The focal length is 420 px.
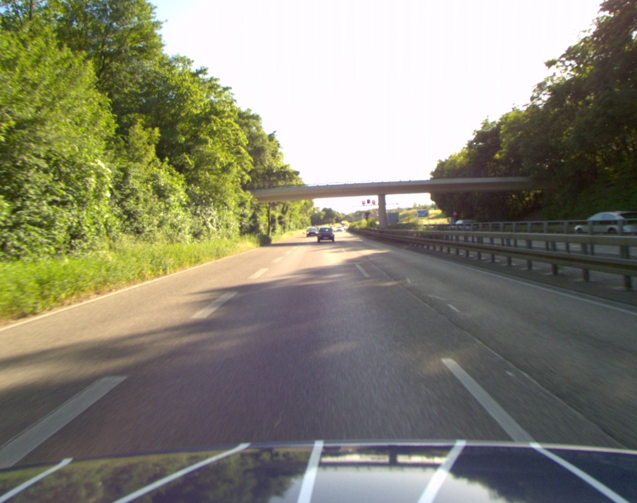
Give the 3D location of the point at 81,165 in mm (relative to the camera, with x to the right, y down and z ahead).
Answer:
(-8808, -3222, 15461)

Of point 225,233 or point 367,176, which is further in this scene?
point 367,176

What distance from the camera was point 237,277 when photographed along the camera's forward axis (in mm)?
14764

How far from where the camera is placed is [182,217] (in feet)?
78.5

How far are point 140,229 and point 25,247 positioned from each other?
7.62 m

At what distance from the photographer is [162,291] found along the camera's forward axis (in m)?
11.9

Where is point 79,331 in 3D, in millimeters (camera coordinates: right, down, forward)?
(-4174, 1390, 7404)

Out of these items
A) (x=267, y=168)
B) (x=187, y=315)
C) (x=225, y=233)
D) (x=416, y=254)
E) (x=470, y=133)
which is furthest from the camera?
(x=470, y=133)

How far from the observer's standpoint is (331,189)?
165 ft

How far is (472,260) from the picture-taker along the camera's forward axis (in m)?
17.0

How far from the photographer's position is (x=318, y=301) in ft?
31.2

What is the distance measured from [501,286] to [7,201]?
13906 millimetres

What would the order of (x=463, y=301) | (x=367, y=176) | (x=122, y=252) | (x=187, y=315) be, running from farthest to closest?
(x=367, y=176), (x=122, y=252), (x=463, y=301), (x=187, y=315)

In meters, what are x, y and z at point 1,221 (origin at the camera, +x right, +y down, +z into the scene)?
(-8.36, -0.80, 11.05)

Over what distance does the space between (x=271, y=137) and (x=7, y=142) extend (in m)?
45.9

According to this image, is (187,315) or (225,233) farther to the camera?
(225,233)

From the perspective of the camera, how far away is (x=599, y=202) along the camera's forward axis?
34.7 meters

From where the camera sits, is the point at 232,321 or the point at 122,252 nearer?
the point at 232,321

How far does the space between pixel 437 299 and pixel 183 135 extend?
1009 inches

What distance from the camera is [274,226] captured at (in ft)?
226

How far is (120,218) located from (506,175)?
4278 centimetres

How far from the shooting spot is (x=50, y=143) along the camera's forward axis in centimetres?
1250

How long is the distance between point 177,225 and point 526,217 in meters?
46.5
